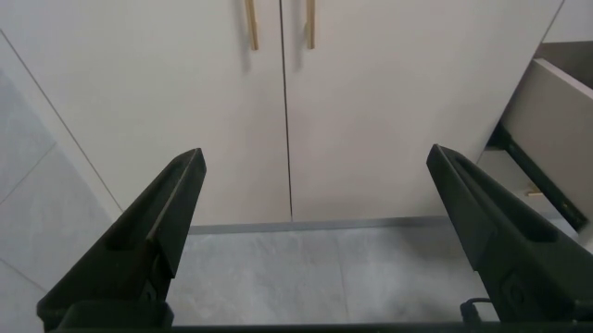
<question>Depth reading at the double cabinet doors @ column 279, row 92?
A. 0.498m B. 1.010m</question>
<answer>A</answer>
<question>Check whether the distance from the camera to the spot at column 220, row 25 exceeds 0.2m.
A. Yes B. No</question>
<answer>A</answer>
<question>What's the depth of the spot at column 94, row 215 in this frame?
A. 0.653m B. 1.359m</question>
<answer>A</answer>
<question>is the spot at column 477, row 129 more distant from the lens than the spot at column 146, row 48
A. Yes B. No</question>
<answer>A</answer>
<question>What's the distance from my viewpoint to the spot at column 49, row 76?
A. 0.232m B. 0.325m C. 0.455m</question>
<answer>C</answer>
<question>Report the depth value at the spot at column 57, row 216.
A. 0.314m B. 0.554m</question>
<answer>B</answer>
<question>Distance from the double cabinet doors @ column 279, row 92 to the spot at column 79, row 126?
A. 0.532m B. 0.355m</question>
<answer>B</answer>
